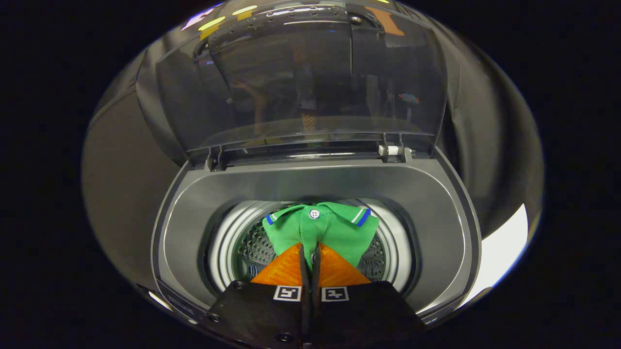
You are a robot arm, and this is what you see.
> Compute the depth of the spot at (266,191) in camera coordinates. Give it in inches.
7.2 in
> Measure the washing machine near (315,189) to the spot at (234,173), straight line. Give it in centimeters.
9.2 cm
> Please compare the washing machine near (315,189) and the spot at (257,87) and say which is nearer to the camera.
the spot at (257,87)
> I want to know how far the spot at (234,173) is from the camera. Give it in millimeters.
158 mm
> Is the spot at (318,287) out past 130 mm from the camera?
nope
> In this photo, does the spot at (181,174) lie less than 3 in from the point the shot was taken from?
nope
